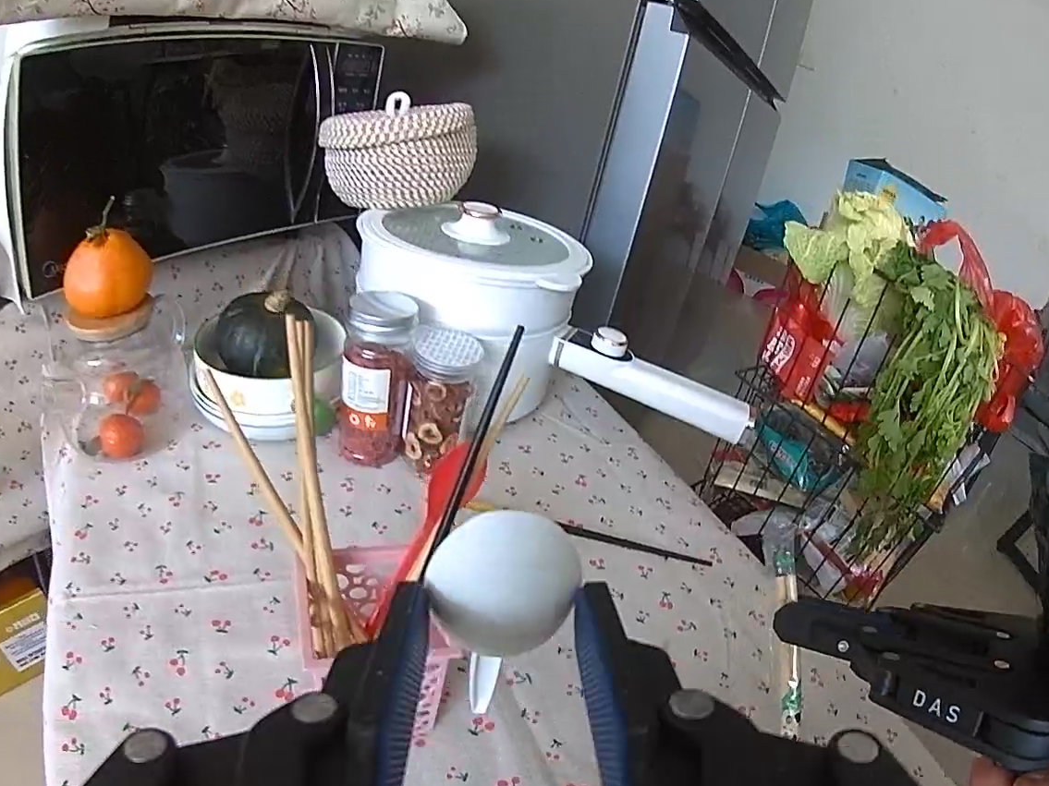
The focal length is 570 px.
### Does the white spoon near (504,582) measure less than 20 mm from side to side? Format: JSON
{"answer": false}

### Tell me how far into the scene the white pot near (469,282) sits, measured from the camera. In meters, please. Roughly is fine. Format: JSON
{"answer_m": 0.46}

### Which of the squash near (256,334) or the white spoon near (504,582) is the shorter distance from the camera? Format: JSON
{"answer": "white spoon"}

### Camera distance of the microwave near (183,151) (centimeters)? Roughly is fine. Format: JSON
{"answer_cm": 46}

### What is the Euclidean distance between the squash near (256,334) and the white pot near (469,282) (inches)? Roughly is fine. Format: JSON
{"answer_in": 8}

